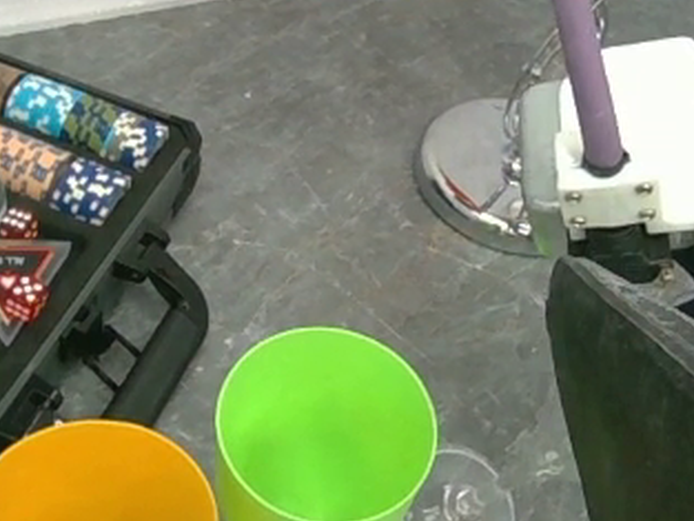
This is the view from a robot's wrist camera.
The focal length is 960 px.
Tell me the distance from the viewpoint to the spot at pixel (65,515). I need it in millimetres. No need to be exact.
361 millimeters
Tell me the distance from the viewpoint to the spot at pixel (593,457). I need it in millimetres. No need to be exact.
133 millimeters
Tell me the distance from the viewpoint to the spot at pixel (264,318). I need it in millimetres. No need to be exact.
594 millimeters
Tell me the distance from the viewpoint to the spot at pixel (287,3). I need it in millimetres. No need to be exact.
813 millimeters
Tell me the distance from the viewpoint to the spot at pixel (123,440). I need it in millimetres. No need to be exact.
349 millimeters
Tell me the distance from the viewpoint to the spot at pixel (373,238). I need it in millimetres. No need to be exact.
650 millimeters
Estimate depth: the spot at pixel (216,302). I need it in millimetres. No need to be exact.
596 millimeters
